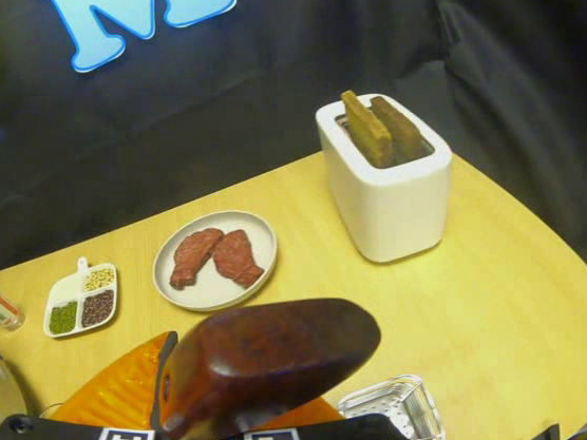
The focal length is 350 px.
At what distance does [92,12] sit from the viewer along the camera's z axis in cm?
43.3

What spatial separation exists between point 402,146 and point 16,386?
64.3 cm

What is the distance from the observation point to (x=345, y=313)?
7.2 centimetres

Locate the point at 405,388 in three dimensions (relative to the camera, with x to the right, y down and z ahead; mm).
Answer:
(121, 180, 276)

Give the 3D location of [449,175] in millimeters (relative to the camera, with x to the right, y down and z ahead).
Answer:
(190, -54, 372)

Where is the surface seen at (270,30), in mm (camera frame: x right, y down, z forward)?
(-20, -446, 609)

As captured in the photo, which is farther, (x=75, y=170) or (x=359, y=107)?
(x=75, y=170)

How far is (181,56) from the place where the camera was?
0.565 m

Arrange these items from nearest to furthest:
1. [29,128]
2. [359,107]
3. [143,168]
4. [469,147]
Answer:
[359,107], [29,128], [143,168], [469,147]

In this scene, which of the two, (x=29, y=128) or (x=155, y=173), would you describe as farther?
(x=155, y=173)

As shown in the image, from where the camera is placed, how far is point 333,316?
0.231 ft

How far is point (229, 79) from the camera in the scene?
63.5 centimetres

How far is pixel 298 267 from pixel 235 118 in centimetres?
39.9

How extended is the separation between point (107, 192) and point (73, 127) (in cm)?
18.4

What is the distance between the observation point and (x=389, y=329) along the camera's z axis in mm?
382

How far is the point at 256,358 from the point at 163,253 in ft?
1.718

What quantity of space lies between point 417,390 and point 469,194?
0.370 metres

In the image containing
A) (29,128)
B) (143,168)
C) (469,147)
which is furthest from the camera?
(469,147)

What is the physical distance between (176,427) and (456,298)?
40.3cm

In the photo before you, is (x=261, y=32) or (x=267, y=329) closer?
(x=267, y=329)

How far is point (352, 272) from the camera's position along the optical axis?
0.461m

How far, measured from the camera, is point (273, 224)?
0.570 metres

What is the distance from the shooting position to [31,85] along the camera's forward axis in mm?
453
